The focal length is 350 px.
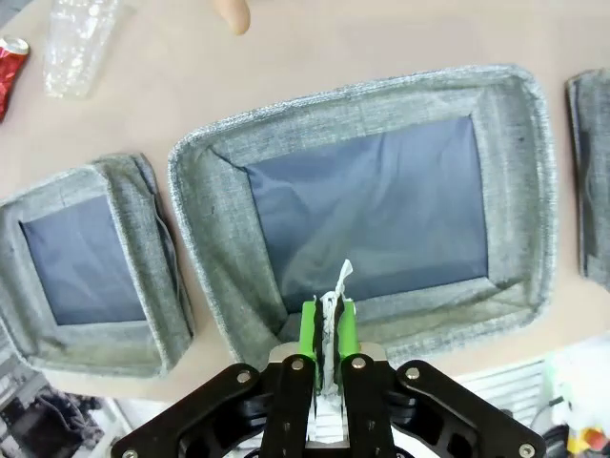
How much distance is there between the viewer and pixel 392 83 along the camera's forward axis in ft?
0.672

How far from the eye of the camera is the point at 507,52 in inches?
10.15

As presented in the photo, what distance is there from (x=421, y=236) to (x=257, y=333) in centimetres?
17.7

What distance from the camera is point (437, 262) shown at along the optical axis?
31.8cm

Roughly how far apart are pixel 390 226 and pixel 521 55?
0.714 feet

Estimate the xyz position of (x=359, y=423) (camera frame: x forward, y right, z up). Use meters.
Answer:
(0.081, 0.013, -0.049)

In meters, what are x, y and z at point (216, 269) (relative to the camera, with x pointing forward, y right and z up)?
(0.287, -0.078, -0.030)

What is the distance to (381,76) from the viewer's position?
0.923 ft

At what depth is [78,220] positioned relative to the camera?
0.349 m

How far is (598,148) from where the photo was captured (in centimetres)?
22.7

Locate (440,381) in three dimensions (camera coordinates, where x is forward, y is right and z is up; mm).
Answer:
(94, 40, -45)

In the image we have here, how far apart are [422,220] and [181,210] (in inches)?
8.25

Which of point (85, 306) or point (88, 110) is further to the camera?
point (85, 306)

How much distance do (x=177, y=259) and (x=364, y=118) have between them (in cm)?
23.4

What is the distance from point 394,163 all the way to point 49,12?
0.470m

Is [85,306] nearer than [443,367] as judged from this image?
No

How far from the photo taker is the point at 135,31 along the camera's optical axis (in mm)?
289

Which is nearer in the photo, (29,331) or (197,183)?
(197,183)

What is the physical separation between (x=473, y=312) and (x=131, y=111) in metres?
0.396

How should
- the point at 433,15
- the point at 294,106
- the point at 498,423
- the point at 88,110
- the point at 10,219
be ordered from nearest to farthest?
the point at 498,423, the point at 294,106, the point at 433,15, the point at 88,110, the point at 10,219

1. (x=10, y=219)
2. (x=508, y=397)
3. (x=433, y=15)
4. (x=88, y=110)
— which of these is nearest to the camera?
(x=433, y=15)

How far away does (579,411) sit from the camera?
16.71 inches

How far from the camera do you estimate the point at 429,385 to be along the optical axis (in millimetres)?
93
